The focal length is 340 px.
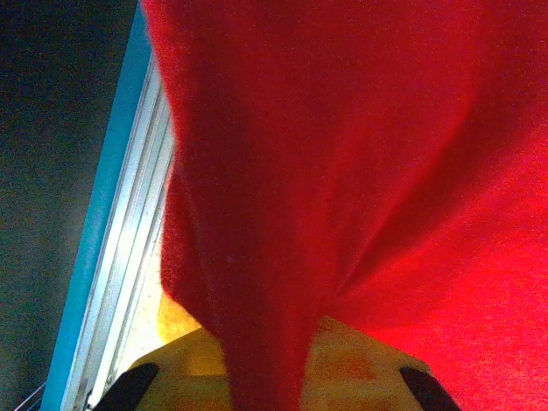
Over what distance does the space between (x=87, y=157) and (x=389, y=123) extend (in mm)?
214

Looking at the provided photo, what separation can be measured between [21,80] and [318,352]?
0.653 feet

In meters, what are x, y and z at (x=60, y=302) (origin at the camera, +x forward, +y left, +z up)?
(0.287, 0.181, -0.082)

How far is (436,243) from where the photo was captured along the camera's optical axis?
0.154 meters

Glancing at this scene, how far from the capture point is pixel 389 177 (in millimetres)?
145

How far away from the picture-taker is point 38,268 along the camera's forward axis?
0.799 feet

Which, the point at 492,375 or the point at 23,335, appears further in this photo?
the point at 23,335

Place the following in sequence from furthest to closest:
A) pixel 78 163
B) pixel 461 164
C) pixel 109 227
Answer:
1. pixel 109 227
2. pixel 78 163
3. pixel 461 164

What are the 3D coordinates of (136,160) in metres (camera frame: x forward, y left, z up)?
(0.262, 0.106, 0.035)

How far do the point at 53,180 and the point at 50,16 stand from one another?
0.100m

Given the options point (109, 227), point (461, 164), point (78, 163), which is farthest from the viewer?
point (109, 227)

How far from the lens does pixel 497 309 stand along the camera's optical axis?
16.2 centimetres

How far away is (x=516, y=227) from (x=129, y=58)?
0.857ft

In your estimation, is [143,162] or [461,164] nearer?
[461,164]

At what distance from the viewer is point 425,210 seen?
0.487 ft

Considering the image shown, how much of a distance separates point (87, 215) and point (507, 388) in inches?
11.87

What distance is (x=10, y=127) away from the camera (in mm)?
178

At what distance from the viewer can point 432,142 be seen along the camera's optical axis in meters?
0.150

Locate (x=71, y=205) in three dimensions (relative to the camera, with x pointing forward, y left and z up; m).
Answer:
(0.253, 0.152, 0.000)

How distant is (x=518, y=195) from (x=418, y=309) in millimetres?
69

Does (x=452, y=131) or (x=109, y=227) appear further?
(x=109, y=227)

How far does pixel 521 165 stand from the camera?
147mm

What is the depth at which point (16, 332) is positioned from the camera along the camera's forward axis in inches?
9.65
